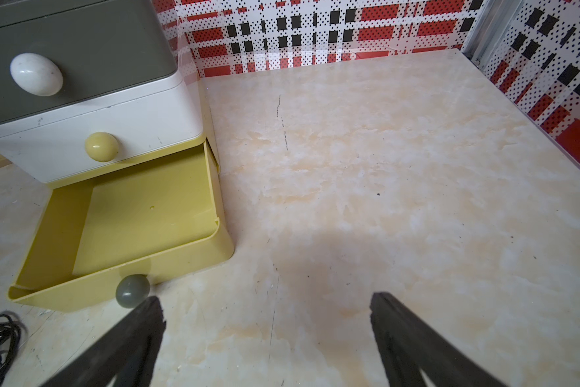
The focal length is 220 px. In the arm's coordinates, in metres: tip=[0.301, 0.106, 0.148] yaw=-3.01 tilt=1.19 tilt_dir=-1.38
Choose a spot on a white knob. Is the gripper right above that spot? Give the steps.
White knob: pixel (36, 74)
Spot straight below the gripper: (288, 355)
Error right in the image ≈ -0.172 m
Error up in the image ≈ 0.143 m
Image right, in the arm's axes = (cos(yaw), sin(yaw)) = (cos(-3.01), sin(-3.01)) = (-0.991, -0.131)
Image up, in the arm's axes = (-sin(yaw), cos(yaw)) = (0.131, -0.991)
Move = error right × image right + error up × image up = -0.172 × (-0.991, -0.131) + 0.143 × (0.131, -0.991) = (0.189, -0.119) m
Target = tip + move = (0.301, 0.106) + (0.189, -0.119) = (0.490, -0.013) m
Distance to move = √(0.189² + (-0.119)²) = 0.223 m
Lined up (within 0.02 m)? 0.223 ≥ 0.02, so no
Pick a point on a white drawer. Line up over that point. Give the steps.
White drawer: pixel (152, 122)
Spot straight below the gripper: (288, 355)
Error right in the image ≈ -0.130 m
Error up in the image ≈ 0.180 m
Image right, in the arm's axes = (cos(yaw), sin(yaw)) = (cos(-3.01), sin(-3.01)) = (-0.991, -0.131)
Image up, in the arm's axes = (-sin(yaw), cos(yaw)) = (0.131, -0.991)
Move = error right × image right + error up × image up = -0.130 × (-0.991, -0.131) + 0.180 × (0.131, -0.991) = (0.152, -0.161) m
Target = tip + move = (0.301, 0.106) + (0.152, -0.161) = (0.453, -0.055) m
Distance to move = √(0.152² + (-0.161)²) = 0.221 m
Lined up to begin with (within 0.02 m)? 0.221 ≥ 0.02, so no
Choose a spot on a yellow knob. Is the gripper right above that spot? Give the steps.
Yellow knob: pixel (102, 144)
Spot straight below the gripper: (288, 355)
Error right in the image ≈ -0.172 m
Error up in the image ≈ 0.149 m
Image right, in the arm's axes = (cos(yaw), sin(yaw)) = (cos(-3.01), sin(-3.01)) = (-0.991, -0.131)
Image up, in the arm's axes = (-sin(yaw), cos(yaw)) = (0.131, -0.991)
Move = error right × image right + error up × image up = -0.172 × (-0.991, -0.131) + 0.149 × (0.131, -0.991) = (0.190, -0.125) m
Target = tip + move = (0.301, 0.106) + (0.190, -0.125) = (0.491, -0.019) m
Distance to move = √(0.190² + (-0.125)²) = 0.227 m
Lined up (within 0.02 m)? 0.227 ≥ 0.02, so no
